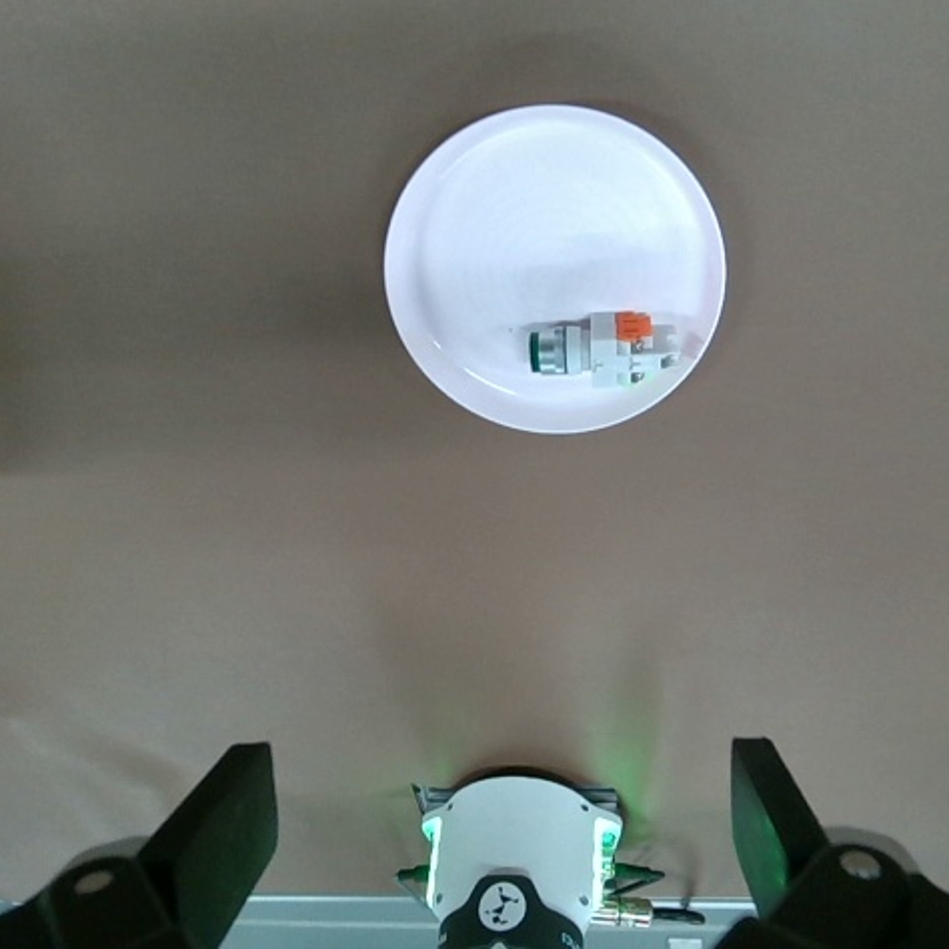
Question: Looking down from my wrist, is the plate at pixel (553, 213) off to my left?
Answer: no

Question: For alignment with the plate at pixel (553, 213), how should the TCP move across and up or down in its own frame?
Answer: right 0.5 in, up 6.6 in

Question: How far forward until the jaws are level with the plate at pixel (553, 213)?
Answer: 10.6 in

